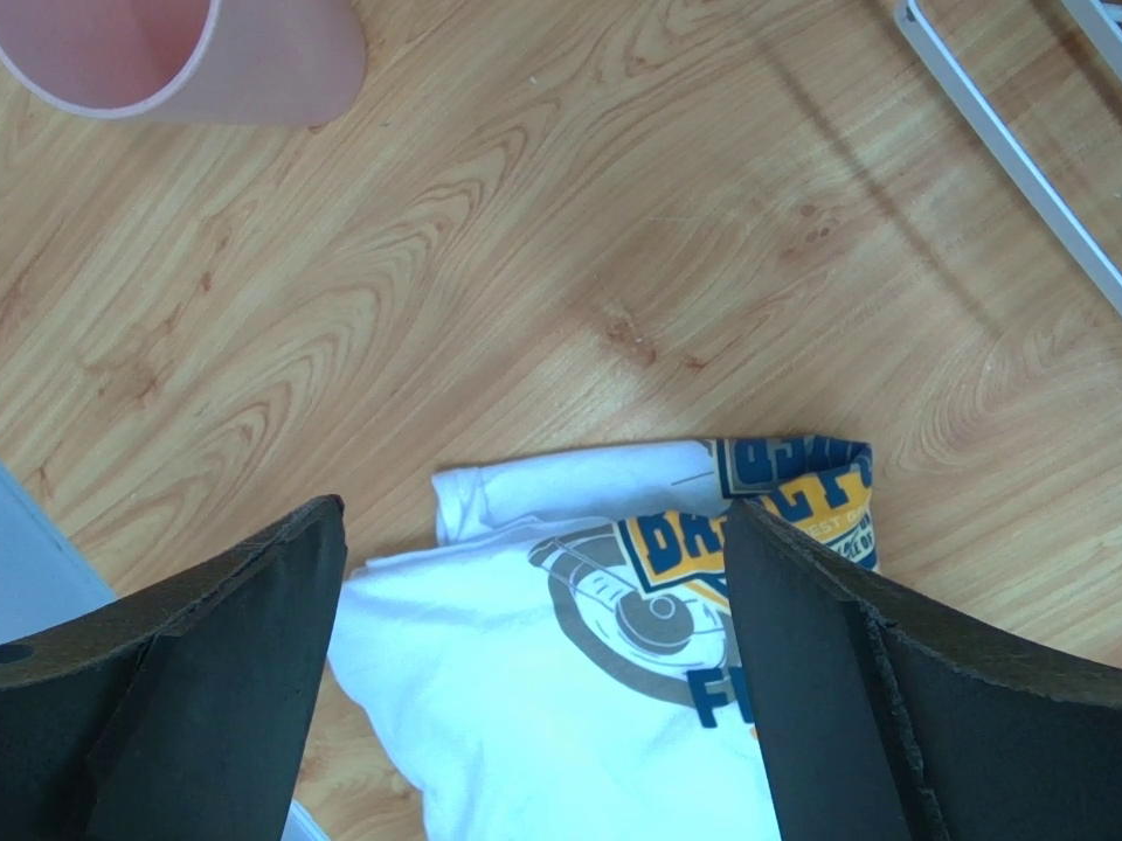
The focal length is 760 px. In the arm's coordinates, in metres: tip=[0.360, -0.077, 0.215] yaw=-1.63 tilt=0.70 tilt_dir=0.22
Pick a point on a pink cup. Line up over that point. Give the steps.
Pink cup: at (254, 62)
Going straight down, the gripper lands at: (640, 381)
Gap right in the picture ≈ -0.118 m
Gap up in the picture ≈ 0.115 m
Picture right, in the arm's axes = (cos(yaw), sin(yaw)) = (cos(-1.63), sin(-1.63)) = (-0.059, -0.998)
Picture up, in the arm's axes = (-sin(yaw), cos(yaw)) = (0.998, -0.059)
Move = gap right · picture right + gap up · picture up = -0.118 · (-0.059, -0.998) + 0.115 · (0.998, -0.059) = (0.122, 0.111) m
Goal = tip + move = (0.360, -0.077) + (0.122, 0.111) = (0.482, 0.034) m
Length of the move = √(0.122² + 0.111²) = 0.165 m
Lined up before the move (within 0.02 m)? 0.165 ≥ 0.02, so no
